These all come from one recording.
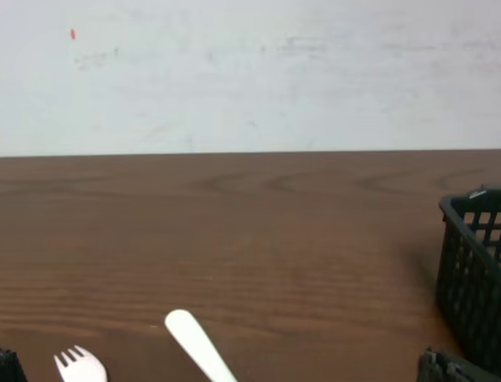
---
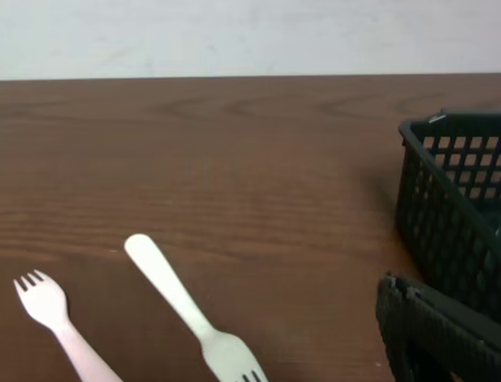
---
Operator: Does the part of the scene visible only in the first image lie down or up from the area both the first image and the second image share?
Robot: Up.
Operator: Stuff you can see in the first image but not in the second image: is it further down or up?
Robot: Up.
